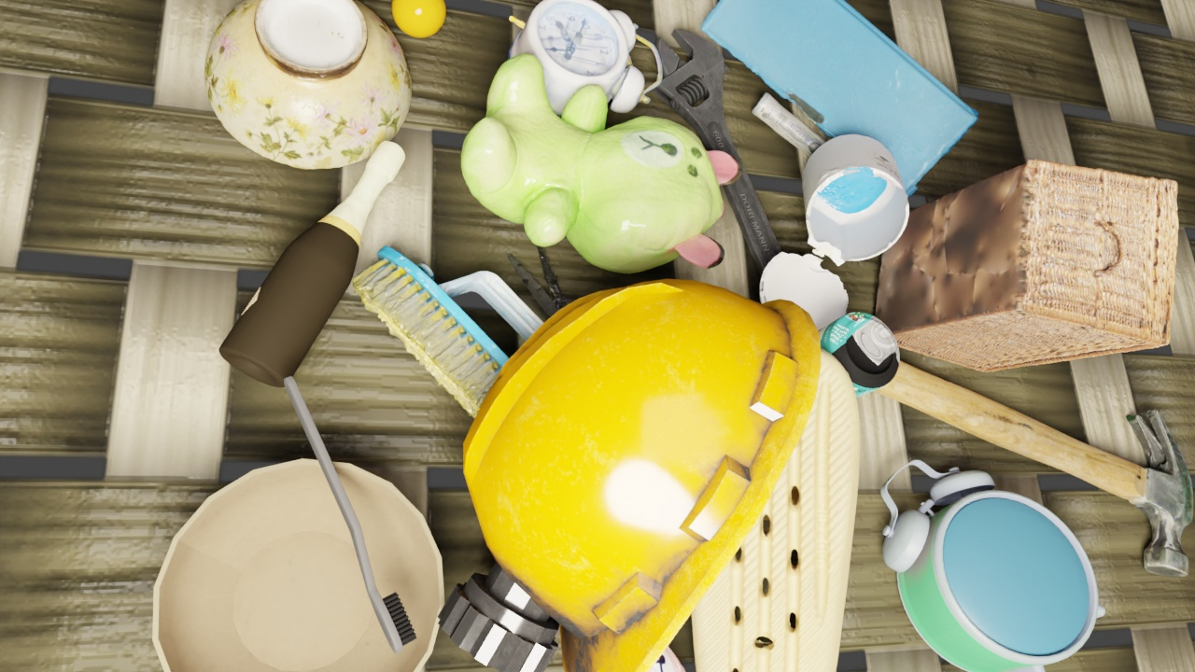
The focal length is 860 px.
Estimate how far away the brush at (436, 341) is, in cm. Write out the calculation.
Opposite edges: (380, 249), (502, 370)
True span across the line of sight ~ 11.4 cm
Span in pixels = sqrt((502 - 380)**2 + (370 - 249)**2) = 172 px
Depth = focal length * true span / span in pixels = 860 * 11.4 / 172 = 57.0 cm
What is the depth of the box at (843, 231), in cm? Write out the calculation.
Opposite edges: (880, 143), (801, 308)
True span across the line of sight ~ 14.3 cm
Span in pixels = sqrt((880 - 801)**2 + (308 - 143)**2) = 183 px
Depth = focal length * true span / span in pixels = 860 * 14.3 / 183 = 67.2 cm
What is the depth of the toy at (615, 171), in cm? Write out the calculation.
Opposite edges: (465, 136), (722, 256)
True span across the line of sight ~ 20.4 cm
Span in pixels = sqrt((722 - 465)**2 + (256 - 136)**2) = 284 px
Depth = focal length * true span / span in pixels = 860 * 20.4 / 284 = 61.8 cm
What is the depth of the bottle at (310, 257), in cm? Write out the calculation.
Opposite edges: (398, 145), (247, 376)
True span across the line of sight ~ 18.0 cm
Span in pixels = sqrt((398 - 247)**2 + (376 - 145)**2) = 276 px
Depth = focal length * true span / span in pixels = 860 * 18.0 / 276 = 56.1 cm
